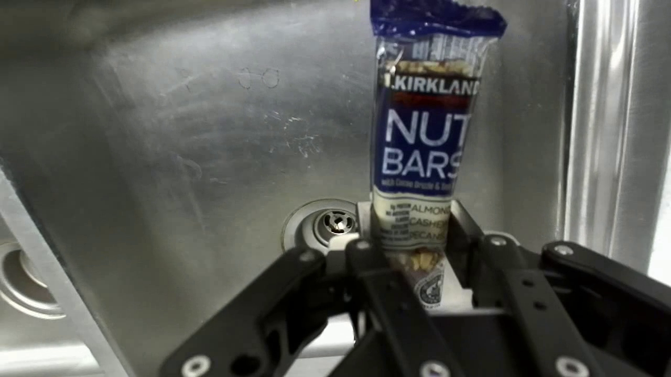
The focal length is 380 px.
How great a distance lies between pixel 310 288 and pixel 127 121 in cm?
32.5

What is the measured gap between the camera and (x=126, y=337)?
342 mm

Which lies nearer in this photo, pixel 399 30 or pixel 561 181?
pixel 399 30

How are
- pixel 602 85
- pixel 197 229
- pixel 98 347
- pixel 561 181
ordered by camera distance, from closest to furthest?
pixel 602 85, pixel 561 181, pixel 98 347, pixel 197 229

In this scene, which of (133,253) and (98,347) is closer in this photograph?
(98,347)

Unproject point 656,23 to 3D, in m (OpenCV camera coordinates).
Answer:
(0.153, -0.078, 0.185)

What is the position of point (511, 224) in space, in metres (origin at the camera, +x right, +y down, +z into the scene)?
(0.167, 0.039, 0.369)

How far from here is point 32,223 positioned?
0.273m

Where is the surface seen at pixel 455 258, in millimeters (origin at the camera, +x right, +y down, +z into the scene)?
(44, 29, 146)

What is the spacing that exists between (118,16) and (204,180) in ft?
0.529

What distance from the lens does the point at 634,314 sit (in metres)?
0.101

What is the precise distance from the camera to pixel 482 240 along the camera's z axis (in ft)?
0.416

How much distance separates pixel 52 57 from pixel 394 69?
0.305 metres

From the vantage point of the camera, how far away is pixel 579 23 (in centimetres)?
19.3

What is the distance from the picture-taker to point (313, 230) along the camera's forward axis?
430 millimetres

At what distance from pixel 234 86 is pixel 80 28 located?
12.7 cm

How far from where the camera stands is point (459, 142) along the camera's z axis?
13.1 centimetres

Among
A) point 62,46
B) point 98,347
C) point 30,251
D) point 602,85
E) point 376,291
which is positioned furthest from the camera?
point 98,347

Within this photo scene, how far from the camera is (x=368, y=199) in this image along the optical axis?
0.392 m

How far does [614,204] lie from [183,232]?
0.382m

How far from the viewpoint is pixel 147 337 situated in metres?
0.368

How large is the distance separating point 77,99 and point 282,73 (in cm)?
17.3

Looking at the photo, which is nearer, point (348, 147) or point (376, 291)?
point (376, 291)
